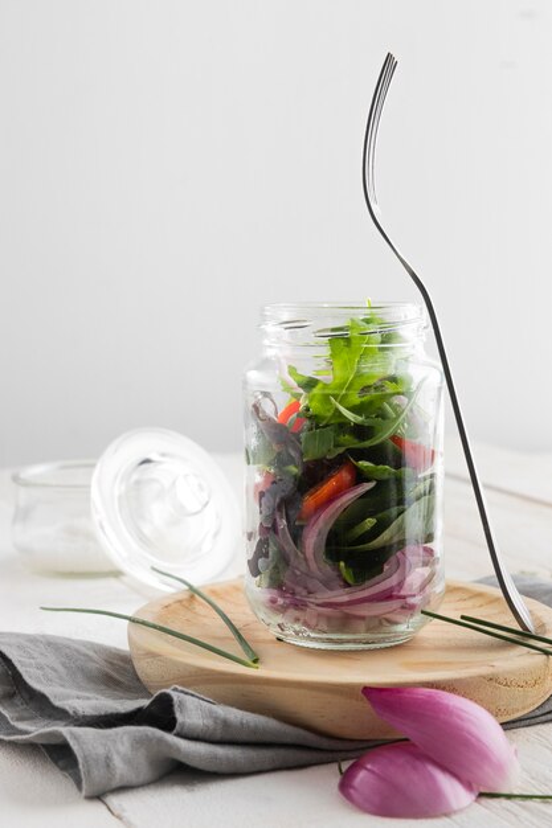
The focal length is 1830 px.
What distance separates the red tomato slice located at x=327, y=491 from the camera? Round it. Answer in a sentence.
The depth of the red tomato slice located at x=327, y=491 is 59 cm.

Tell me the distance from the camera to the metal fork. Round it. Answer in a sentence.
Along the camera's viewing axis, the metal fork is 62 cm out.

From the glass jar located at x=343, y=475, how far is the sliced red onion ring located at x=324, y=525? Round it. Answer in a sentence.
The estimated distance from the sliced red onion ring located at x=324, y=525 to the glass jar located at x=343, y=475 is 2 cm.

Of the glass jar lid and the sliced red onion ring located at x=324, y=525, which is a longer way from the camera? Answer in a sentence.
For the glass jar lid versus the sliced red onion ring located at x=324, y=525, the deeper object is the glass jar lid.

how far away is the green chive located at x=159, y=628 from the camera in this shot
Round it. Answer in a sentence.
The distance from the camera to the green chive located at x=159, y=628 comes out to 62 cm.

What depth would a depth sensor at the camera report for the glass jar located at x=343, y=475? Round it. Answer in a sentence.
Looking through the camera, the glass jar located at x=343, y=475 is about 59 cm away.

